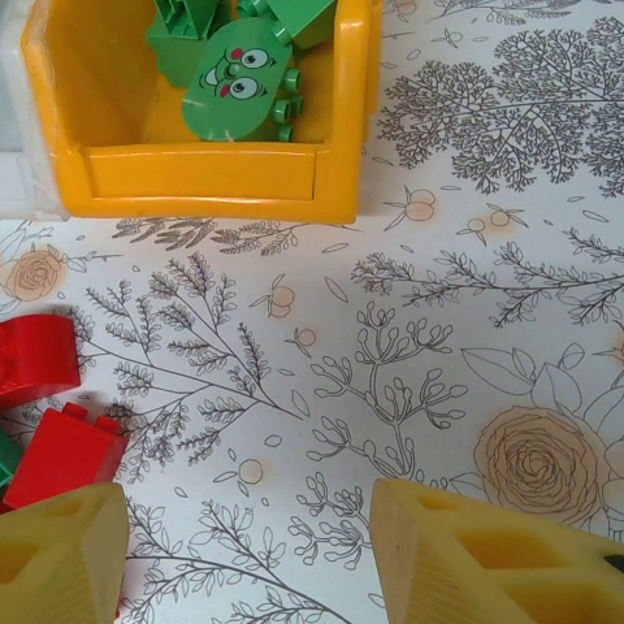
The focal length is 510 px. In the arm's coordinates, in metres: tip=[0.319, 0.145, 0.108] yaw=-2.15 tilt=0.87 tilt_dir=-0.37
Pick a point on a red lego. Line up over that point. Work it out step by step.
Red lego: at (14, 363)
Spot straight below the gripper: (311, 515)
Error right in the picture ≈ -0.113 m
Error up in the picture ≈ 0.058 m
Picture right, in the arm's axes = (cos(yaw), sin(yaw)) = (cos(-2.15), sin(-2.15)) = (-0.547, -0.837)
Picture up, in the arm's axes = (-sin(yaw), cos(yaw)) = (0.837, -0.547)
Move = error right * picture right + error up * picture up = -0.113 * (-0.547, -0.837) + 0.058 * (0.837, -0.547) = (0.110, 0.063) m
New position = tip + move = (0.319, 0.145) + (0.110, 0.063) = (0.429, 0.208) m
Distance to move = sqrt(0.110^2 + 0.063^2) = 0.127 m
Lined up before the move (within 0.02 m)? 0.127 >= 0.02, so no
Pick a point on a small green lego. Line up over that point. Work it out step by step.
Small green lego: at (304, 20)
Spot straight below the gripper: (311, 515)
Error right in the picture ≈ 0.016 m
Error up in the picture ≈ 0.175 m
Picture right, in the arm's axes = (cos(yaw), sin(yaw)) = (cos(-2.15), sin(-2.15)) = (-0.547, -0.837)
Picture up, in the arm's axes = (-sin(yaw), cos(yaw)) = (0.837, -0.547)
Move = error right * picture right + error up * picture up = 0.016 * (-0.547, -0.837) + 0.175 * (0.837, -0.547) = (0.138, -0.109) m
New position = tip + move = (0.319, 0.145) + (0.138, -0.109) = (0.457, 0.036) m
Distance to move = sqrt(0.138^2 + (-0.109)^2) = 0.176 m
Lined up before the move (within 0.02 m)? 0.176 >= 0.02, so no
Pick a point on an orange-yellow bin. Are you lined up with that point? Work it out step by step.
Orange-yellow bin: at (128, 159)
Spot straight below the gripper: (311, 515)
Error right in the picture ≈ -0.056 m
Error up in the picture ≈ 0.126 m
Picture right, in the arm's axes = (cos(yaw), sin(yaw)) = (cos(-2.15), sin(-2.15)) = (-0.547, -0.837)
Picture up, in the arm's axes = (-sin(yaw), cos(yaw)) = (0.837, -0.547)
Move = error right * picture right + error up * picture up = -0.056 * (-0.547, -0.837) + 0.126 * (0.837, -0.547) = (0.136, -0.022) m
New position = tip + move = (0.319, 0.145) + (0.136, -0.022) = (0.455, 0.123) m
Distance to move = sqrt(0.136^2 + (-0.022)^2) = 0.138 m
Lined up (within 0.02 m)? 0.138 >= 0.02, so no
